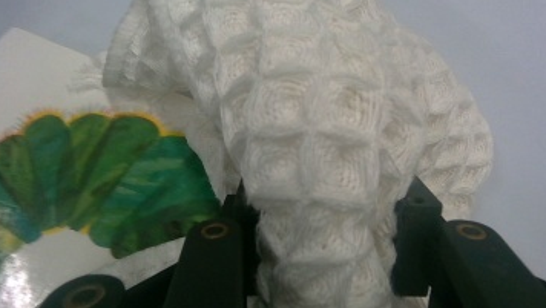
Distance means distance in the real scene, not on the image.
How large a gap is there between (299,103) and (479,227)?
0.05 meters

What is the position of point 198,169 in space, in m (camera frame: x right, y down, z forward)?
(-0.025, 0.005, 0.117)

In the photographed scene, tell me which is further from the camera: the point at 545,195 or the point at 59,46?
the point at 59,46

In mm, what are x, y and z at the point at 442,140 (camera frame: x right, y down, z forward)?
(50, -4, 95)

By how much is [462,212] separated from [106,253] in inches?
4.35

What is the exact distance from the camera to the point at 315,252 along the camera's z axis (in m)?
0.07

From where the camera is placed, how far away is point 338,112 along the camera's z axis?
0.222ft

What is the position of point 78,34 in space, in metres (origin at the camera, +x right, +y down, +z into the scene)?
(-0.091, -0.056, 0.162)

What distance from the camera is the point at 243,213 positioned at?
3.07 inches

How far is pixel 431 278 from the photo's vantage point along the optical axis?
0.241 feet

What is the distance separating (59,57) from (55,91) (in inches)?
0.64

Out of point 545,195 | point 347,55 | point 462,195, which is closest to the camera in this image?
point 347,55

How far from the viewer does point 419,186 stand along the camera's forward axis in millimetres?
80

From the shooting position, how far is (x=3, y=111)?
129mm

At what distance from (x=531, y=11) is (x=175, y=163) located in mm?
178

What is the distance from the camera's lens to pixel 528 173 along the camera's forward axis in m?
0.12

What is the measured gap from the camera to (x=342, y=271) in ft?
0.22

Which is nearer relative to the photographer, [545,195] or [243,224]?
[243,224]

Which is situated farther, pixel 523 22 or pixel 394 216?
pixel 523 22

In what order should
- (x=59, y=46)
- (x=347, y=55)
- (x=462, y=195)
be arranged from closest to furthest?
1. (x=347, y=55)
2. (x=462, y=195)
3. (x=59, y=46)

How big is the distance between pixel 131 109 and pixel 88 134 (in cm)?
2.4

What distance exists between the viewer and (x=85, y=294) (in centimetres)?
5.7
